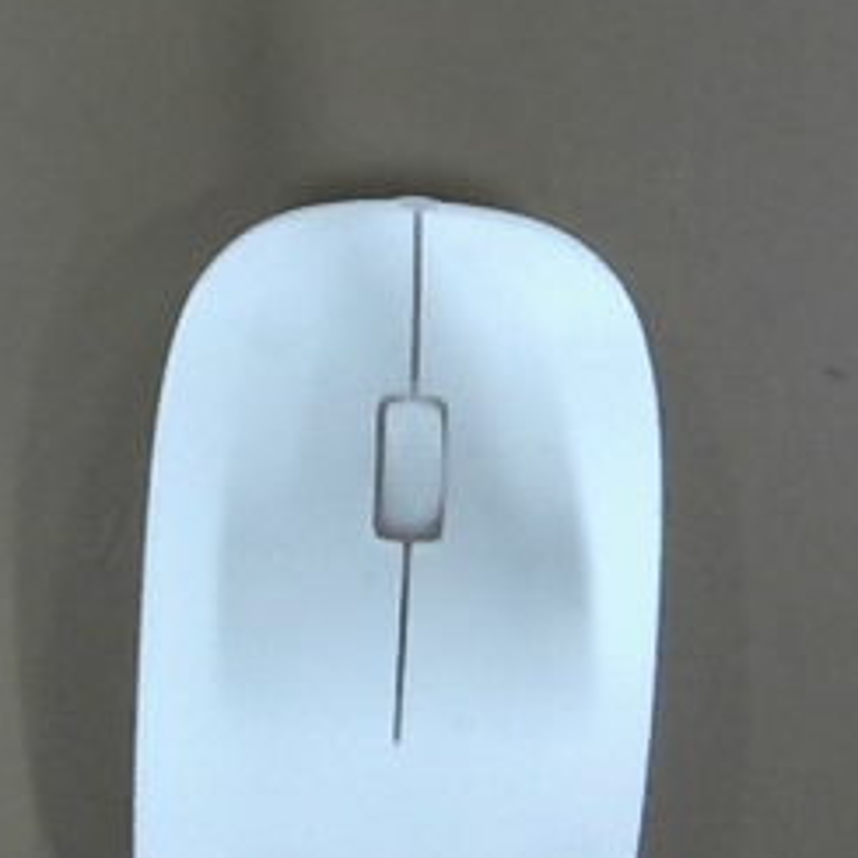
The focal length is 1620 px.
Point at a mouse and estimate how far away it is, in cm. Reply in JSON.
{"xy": [397, 600], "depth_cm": 18.1}
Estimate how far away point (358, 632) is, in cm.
18.2
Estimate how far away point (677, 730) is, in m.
0.205
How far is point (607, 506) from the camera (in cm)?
18.0
